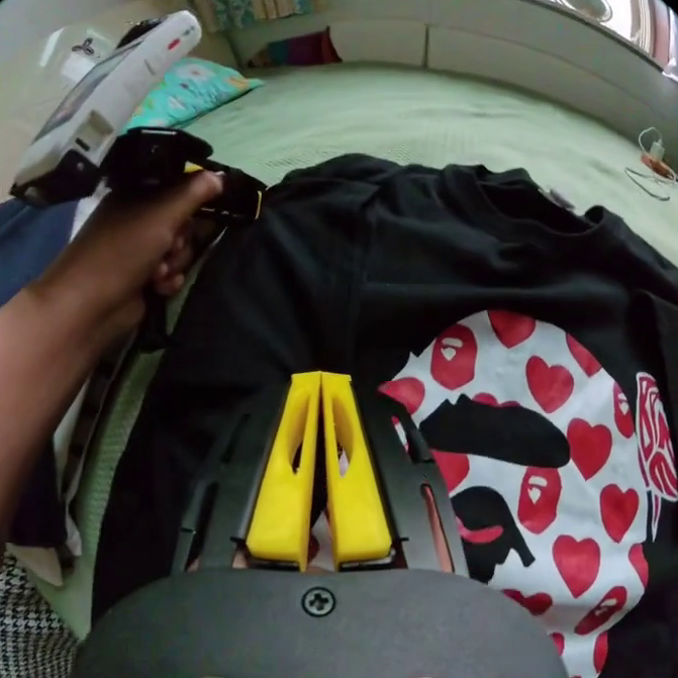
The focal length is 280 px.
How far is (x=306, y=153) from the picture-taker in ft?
1.014

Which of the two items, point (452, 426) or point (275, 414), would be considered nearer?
point (275, 414)

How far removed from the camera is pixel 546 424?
13.1 cm

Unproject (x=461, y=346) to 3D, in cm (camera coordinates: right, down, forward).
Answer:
(7.4, 0.3, 16.2)

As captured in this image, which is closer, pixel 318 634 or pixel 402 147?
pixel 318 634

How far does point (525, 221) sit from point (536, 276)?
46mm

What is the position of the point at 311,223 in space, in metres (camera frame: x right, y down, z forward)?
(-0.020, -0.089, 0.208)

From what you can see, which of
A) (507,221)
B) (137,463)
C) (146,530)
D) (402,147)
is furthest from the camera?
(402,147)

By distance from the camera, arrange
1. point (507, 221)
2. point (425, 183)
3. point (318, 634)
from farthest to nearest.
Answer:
point (425, 183) > point (507, 221) > point (318, 634)

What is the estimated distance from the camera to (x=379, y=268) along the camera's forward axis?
7.27 inches

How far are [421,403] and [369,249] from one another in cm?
11.0

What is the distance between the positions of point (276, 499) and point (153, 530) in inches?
4.86

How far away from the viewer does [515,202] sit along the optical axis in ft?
0.637

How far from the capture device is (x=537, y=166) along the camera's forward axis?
0.284 metres

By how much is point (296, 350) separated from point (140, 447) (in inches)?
4.62

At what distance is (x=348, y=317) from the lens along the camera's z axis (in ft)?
0.556

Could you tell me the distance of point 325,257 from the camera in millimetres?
190

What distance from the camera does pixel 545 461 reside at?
0.397ft

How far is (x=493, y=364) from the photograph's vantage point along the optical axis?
15.3cm

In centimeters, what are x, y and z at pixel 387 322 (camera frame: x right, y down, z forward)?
(2.9, -1.0, 16.8)

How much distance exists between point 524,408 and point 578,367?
0.176ft

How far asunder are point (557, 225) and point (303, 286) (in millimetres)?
205

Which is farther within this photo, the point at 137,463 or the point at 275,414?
the point at 137,463
